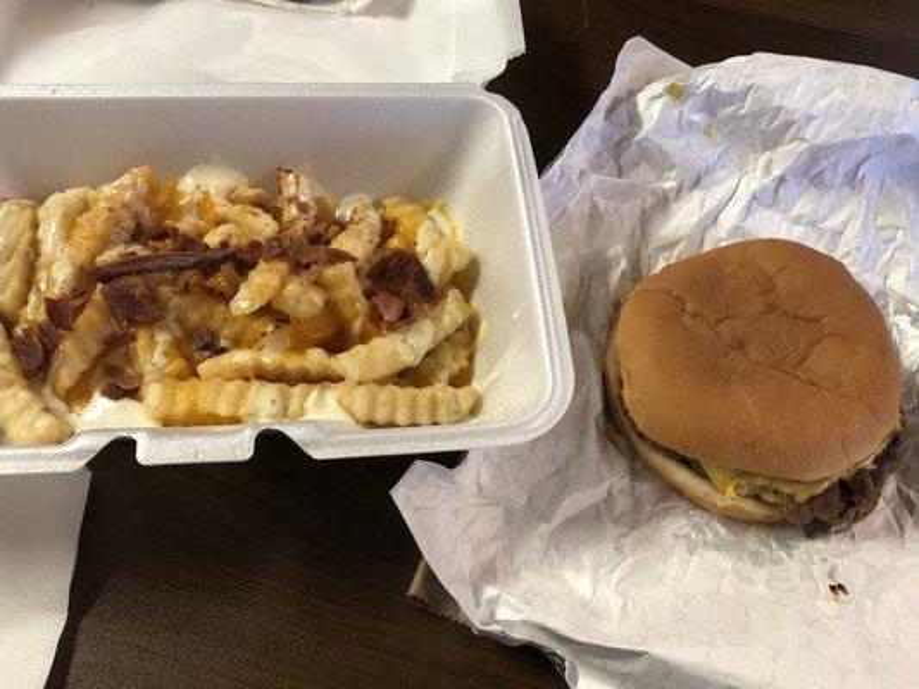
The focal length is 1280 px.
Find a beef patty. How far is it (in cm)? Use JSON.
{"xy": [833, 498], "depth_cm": 46.3}
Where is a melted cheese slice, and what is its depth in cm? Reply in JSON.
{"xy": [773, 484], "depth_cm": 46.0}
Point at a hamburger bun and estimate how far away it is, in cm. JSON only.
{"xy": [754, 371], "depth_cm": 46.0}
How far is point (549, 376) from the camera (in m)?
0.419
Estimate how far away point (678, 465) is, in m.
0.470
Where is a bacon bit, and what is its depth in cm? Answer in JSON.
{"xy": [166, 262], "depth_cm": 44.2}
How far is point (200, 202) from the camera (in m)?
0.476
